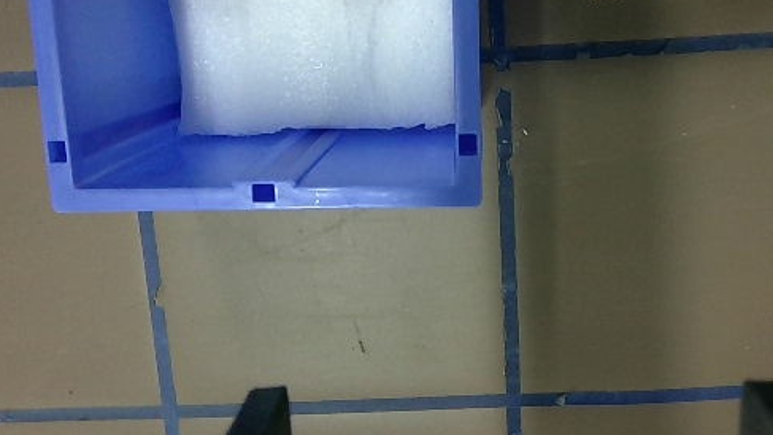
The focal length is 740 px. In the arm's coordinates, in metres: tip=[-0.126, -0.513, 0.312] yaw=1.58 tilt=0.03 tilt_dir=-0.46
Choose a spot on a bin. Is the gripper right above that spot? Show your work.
Bin: at (257, 175)
Where the gripper would land: (481, 155)
Error right in the image ~ -0.105 m
Error up in the image ~ 0.017 m, ignoring height (the point only appears below the landing spot because of the viewpoint)
Image right, in the arm's axes = (cos(yaw), sin(yaw)) = (cos(1.58), sin(1.58)) = (-0.009, 1.000)
Image up, in the arm's axes = (-sin(yaw), cos(yaw)) = (-1.000, -0.009)
Move = error right * image right + error up * image up = -0.105 * (-0.009, 1.000) + 0.017 * (-1.000, -0.009) = (-0.016, -0.105) m
Target = tip + move = (-0.126, -0.513) + (-0.016, -0.105) = (-0.142, -0.618) m
Distance to move = sqrt((-0.016)**2 + (-0.105)**2) = 0.106 m
Lined up (within 0.02 m)? 0.106 >= 0.02, so no
